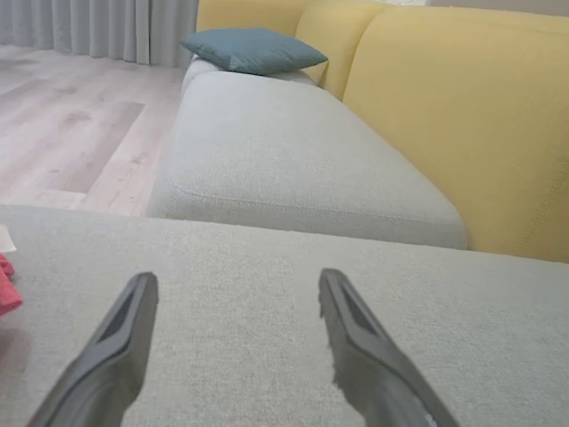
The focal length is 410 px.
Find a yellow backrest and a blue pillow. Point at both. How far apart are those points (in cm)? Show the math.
Yellow backrest: pixel (567, 120), depth ~ 58.7 cm
Blue pillow: pixel (257, 52), depth ~ 159.7 cm
Difference in the image plane ~ 71.5 cm
Depth difference = 159.7 - 58.7 = 101.0 cm
Distance = sqrt(difference in the image plane**2 + depth difference**2) = sqrt(71.5**2 + 101.0**2) = 123.7 cm
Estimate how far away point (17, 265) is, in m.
0.364
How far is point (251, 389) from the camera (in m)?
0.277
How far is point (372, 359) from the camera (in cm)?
7.7
